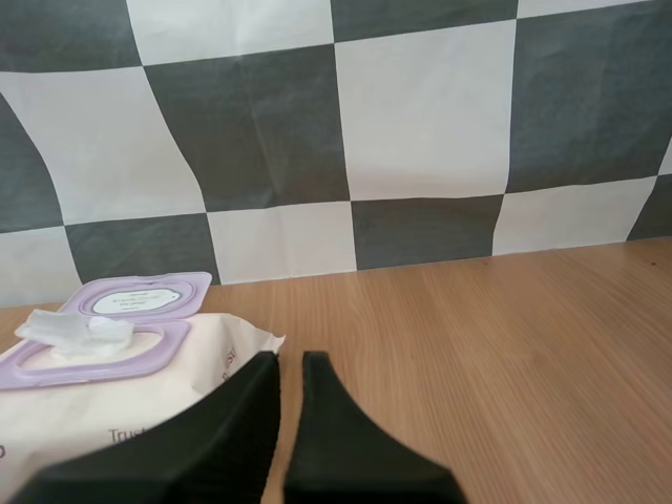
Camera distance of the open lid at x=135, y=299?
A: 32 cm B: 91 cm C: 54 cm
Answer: A
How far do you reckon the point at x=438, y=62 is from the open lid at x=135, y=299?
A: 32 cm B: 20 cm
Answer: A
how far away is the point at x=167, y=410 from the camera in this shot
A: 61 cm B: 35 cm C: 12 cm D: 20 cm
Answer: D
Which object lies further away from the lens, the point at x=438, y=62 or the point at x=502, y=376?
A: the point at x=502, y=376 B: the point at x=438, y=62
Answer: B
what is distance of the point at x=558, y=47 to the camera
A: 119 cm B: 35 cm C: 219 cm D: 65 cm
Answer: B
